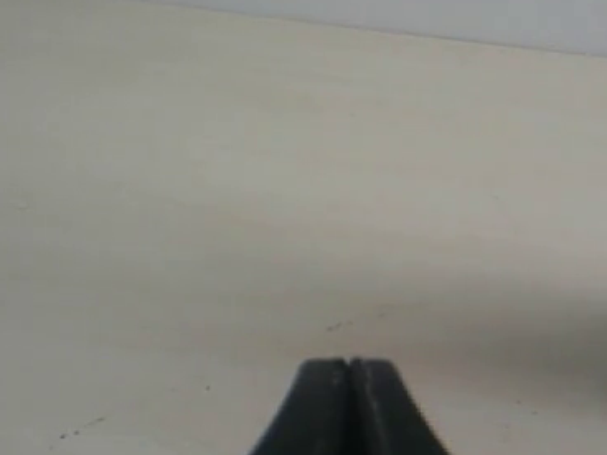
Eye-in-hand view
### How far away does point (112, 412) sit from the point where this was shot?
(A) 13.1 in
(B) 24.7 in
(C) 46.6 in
(A) 13.1 in

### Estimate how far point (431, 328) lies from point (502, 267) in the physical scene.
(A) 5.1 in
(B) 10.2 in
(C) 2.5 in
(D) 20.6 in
(C) 2.5 in

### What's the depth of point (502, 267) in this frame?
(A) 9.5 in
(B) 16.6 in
(B) 16.6 in

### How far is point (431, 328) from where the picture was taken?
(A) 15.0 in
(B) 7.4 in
(A) 15.0 in

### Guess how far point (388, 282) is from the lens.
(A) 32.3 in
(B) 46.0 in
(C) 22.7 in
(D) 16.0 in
(D) 16.0 in

